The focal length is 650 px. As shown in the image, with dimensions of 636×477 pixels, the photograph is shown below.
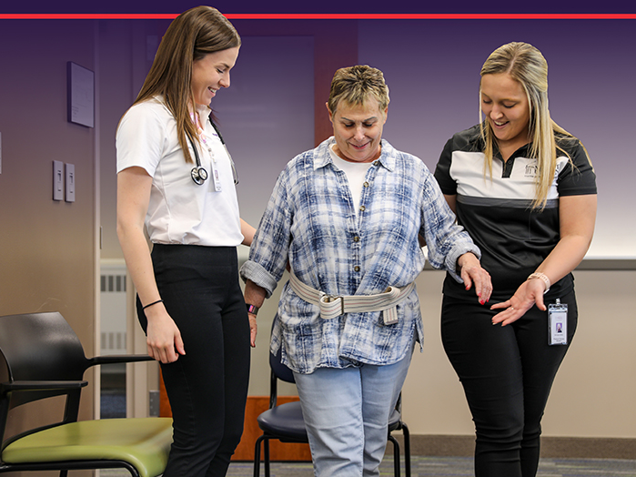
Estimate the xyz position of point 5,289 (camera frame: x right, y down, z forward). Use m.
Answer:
(-0.92, 0.15, 1.93)

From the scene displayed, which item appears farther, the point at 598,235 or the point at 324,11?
the point at 598,235

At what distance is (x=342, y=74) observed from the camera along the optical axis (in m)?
1.48

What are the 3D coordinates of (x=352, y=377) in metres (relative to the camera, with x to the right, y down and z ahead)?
(0.08, 0.33, 1.54)

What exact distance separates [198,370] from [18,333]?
0.78m

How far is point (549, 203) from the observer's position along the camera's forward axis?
1.57 meters

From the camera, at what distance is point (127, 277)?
3.37 metres

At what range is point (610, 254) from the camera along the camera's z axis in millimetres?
3006

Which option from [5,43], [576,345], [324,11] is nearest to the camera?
[5,43]

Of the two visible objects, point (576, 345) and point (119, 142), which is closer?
point (119, 142)

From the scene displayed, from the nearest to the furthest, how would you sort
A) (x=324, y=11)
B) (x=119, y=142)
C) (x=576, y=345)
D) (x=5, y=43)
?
(x=119, y=142) < (x=5, y=43) < (x=324, y=11) < (x=576, y=345)

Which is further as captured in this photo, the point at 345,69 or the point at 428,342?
the point at 428,342

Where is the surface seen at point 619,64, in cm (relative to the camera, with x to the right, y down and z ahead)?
(141, -81, 298)

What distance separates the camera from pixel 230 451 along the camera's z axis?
5.13ft

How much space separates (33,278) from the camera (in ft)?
6.74

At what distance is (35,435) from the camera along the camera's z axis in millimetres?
1815

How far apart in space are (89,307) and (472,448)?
185cm

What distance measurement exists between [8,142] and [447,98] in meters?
1.93

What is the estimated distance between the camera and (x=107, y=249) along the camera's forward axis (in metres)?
3.62

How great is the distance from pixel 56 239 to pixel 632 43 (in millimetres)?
2621

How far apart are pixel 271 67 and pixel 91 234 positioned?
46.6 inches

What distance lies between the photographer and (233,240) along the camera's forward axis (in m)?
1.49

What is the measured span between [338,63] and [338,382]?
1807 millimetres
